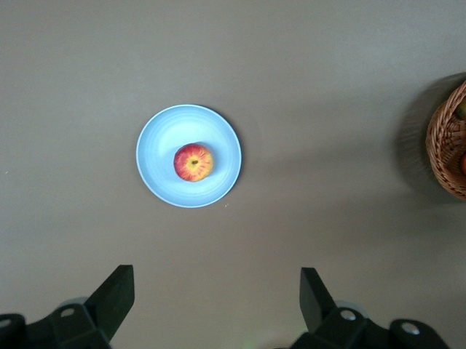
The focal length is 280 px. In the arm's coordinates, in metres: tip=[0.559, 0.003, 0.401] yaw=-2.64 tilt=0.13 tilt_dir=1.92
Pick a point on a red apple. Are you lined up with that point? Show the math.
Red apple: at (193, 161)
Where the gripper would land: (233, 166)
Error right in the picture: about -0.070 m
Error up in the picture: about 0.018 m
Picture right, in the arm's axes = (cos(yaw), sin(yaw)) = (cos(-2.64), sin(-2.64)) = (-0.877, -0.481)
Picture up, in the arm's axes = (-sin(yaw), cos(yaw)) = (0.481, -0.877)
Move = error right * picture right + error up * picture up = -0.070 * (-0.877, -0.481) + 0.018 * (0.481, -0.877) = (0.070, 0.018) m
Target = tip + move = (0.559, 0.003) + (0.070, 0.018) = (0.629, 0.021) m
Length of the move = sqrt(0.070^2 + 0.018^2) = 0.072 m
Lined up (within 0.02 m)? 0.072 >= 0.02, so no
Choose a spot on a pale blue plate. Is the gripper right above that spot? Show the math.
Pale blue plate: at (164, 182)
Where the gripper would land: (233, 166)
Error right in the picture: about -0.141 m
Error up in the picture: about -0.032 m
Picture right, in the arm's axes = (cos(yaw), sin(yaw)) = (cos(-2.64), sin(-2.64)) = (-0.877, -0.481)
Picture up, in the arm's axes = (-sin(yaw), cos(yaw)) = (0.481, -0.877)
Move = error right * picture right + error up * picture up = -0.141 * (-0.877, -0.481) + (-0.032) * (0.481, -0.877) = (0.108, 0.096) m
Target = tip + move = (0.559, 0.003) + (0.108, 0.096) = (0.667, 0.099) m
Length of the move = sqrt(0.108^2 + 0.096^2) = 0.144 m
Lined up (within 0.02 m)? 0.144 >= 0.02, so no
